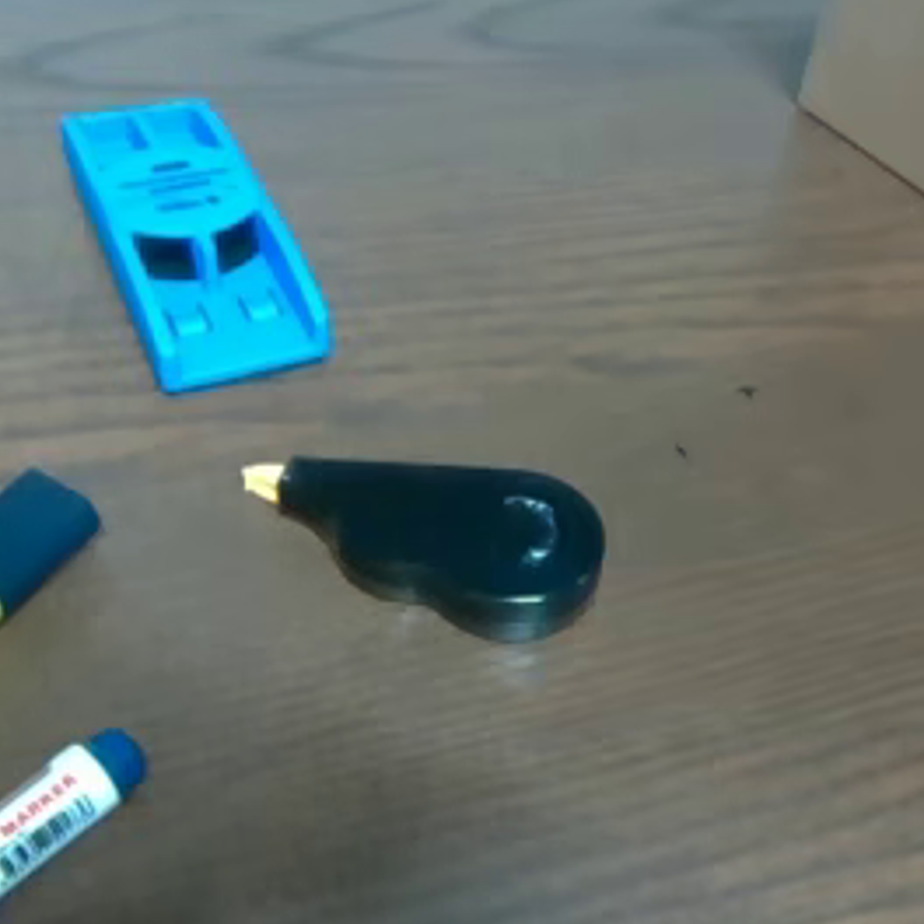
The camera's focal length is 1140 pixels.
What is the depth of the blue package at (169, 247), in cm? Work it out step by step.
True size ≈ 5.4 cm
Edge pixels: (112, 271), (270, 205)
Size in pixels = √((270 − 112)² + (271 − 205)²) = 171 px
Depth = focal length × true size ÷ size in pixels = 1140 × 5.4 ÷ 171 = 36.0 cm
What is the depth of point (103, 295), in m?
0.367
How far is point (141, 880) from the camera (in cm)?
23.1
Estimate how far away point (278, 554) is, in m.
0.295
